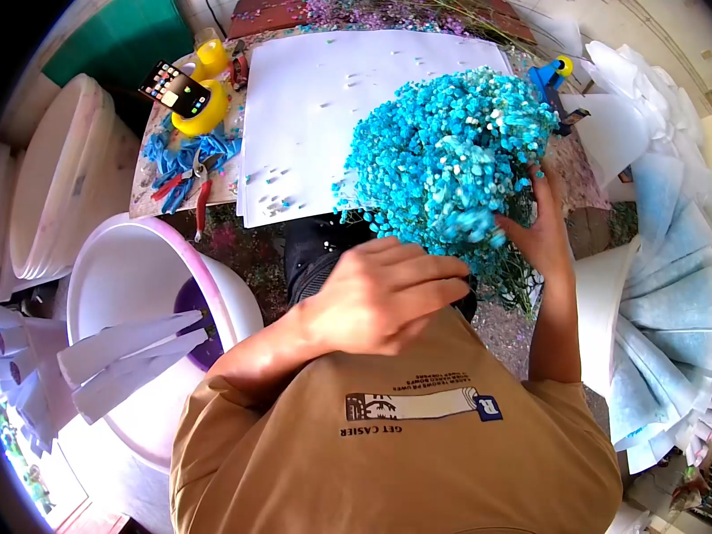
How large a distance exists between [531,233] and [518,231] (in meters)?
0.016

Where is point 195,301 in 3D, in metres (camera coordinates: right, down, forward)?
(-0.716, 0.140, 1.055)

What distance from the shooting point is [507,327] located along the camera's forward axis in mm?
1127

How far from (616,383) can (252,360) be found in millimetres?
968

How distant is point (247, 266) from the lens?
0.975 m

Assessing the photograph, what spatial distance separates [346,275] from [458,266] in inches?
3.73

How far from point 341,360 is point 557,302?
0.912ft

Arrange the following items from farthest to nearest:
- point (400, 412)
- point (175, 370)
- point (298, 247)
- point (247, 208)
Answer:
1. point (175, 370)
2. point (298, 247)
3. point (247, 208)
4. point (400, 412)

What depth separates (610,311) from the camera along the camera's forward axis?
537 millimetres

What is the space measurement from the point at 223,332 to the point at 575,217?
170.5cm

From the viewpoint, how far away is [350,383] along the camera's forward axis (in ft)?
0.793

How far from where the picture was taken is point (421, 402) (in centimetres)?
21.4

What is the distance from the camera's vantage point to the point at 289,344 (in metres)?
0.254

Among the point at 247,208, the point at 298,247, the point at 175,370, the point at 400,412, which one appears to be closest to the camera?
the point at 400,412

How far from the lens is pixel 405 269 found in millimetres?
201

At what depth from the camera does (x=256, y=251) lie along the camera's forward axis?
97.3 cm

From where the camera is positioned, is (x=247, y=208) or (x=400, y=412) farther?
(x=247, y=208)

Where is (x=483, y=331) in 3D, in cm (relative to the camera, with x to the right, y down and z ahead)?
(56.5, 29.0, 110.6)

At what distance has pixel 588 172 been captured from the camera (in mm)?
494

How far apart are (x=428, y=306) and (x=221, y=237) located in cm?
94.6

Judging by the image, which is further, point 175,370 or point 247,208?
point 175,370

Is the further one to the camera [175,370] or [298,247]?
[175,370]

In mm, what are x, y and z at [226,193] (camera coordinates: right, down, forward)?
(-250, -140, 471)
